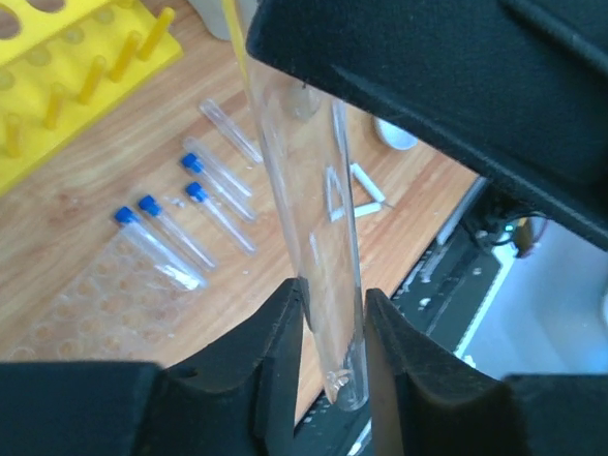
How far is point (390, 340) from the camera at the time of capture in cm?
9.2

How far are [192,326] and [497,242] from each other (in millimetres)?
444

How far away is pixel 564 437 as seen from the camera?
29 millimetres

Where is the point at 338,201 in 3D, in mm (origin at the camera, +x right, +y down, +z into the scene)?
(9, -7, 112)

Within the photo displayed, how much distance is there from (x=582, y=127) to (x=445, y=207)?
1.730ft

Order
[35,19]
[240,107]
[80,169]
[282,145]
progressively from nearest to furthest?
[282,145], [35,19], [80,169], [240,107]

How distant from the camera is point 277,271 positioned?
1.423ft

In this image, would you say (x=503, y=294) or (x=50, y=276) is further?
(x=503, y=294)

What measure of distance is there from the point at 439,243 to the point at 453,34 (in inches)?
20.86

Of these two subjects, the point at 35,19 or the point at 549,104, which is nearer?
the point at 549,104

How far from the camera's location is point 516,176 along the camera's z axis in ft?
0.242

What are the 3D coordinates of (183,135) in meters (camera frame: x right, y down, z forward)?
(-0.106, -0.081, 0.403)

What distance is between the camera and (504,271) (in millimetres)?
626

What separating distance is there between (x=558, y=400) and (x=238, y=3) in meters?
0.083

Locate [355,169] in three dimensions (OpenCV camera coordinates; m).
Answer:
(0.058, -0.065, 0.495)

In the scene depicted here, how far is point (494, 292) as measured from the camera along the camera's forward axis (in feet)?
1.988

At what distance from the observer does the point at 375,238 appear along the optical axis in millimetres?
507

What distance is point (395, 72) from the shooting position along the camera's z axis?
0.213 ft

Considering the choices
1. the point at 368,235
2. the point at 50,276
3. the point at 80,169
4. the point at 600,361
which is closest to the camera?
the point at 50,276

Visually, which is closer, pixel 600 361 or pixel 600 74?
pixel 600 74

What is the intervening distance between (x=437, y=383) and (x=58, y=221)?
0.342 metres

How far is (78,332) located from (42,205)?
9.7 centimetres

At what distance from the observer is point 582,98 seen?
2.69 inches
